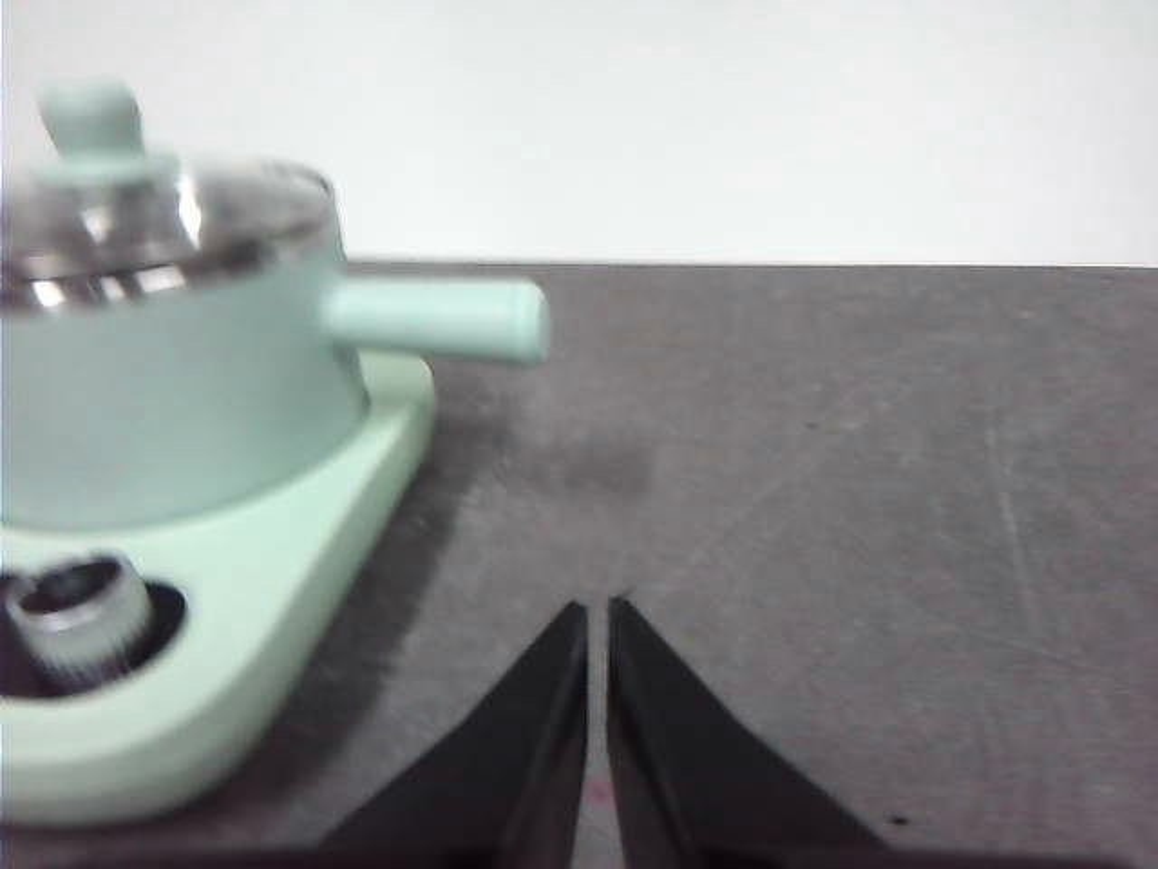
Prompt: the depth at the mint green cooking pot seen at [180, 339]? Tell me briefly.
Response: Its depth is about 265mm.

